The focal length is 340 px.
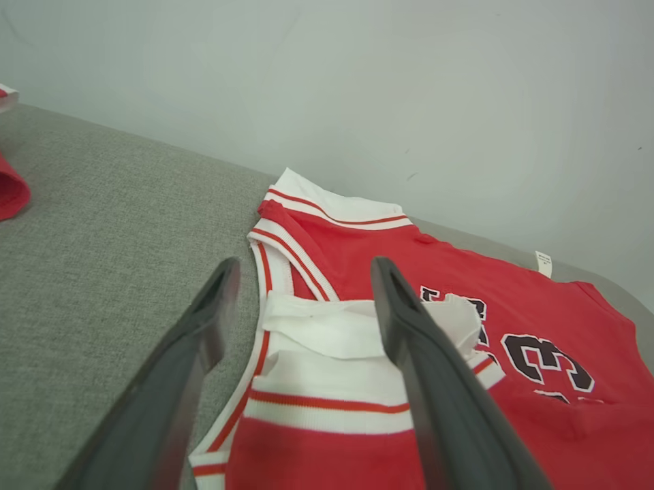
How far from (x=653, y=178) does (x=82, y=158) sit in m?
0.93

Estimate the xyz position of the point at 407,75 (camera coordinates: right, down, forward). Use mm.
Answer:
(109, -231, 453)

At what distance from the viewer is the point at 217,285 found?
0.296 ft

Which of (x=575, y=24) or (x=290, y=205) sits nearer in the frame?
(x=290, y=205)

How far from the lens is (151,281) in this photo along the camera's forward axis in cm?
17.4

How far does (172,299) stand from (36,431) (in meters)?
0.08

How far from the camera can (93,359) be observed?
0.14 meters

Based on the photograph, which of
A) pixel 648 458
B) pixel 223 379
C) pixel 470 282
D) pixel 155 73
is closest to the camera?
pixel 223 379

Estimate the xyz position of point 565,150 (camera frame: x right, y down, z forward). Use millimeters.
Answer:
(405, -161, 583)

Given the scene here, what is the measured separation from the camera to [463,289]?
0.980 ft

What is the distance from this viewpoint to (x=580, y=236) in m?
0.73

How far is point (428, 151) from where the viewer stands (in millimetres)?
533

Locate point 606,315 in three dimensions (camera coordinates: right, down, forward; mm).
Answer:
(308, 78, 384)

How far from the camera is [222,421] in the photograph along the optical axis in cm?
14.1

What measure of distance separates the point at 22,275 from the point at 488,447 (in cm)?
19.6

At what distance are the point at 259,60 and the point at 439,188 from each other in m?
0.36

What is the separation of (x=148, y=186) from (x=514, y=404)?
0.930ft

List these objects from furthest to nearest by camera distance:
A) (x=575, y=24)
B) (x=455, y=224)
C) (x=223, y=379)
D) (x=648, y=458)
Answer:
(x=455, y=224), (x=575, y=24), (x=648, y=458), (x=223, y=379)

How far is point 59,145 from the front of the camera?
0.756 feet

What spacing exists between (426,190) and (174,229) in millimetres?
466

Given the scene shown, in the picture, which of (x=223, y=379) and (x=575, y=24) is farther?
(x=575, y=24)

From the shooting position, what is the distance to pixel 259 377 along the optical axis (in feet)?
0.51

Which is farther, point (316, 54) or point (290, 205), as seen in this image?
point (316, 54)
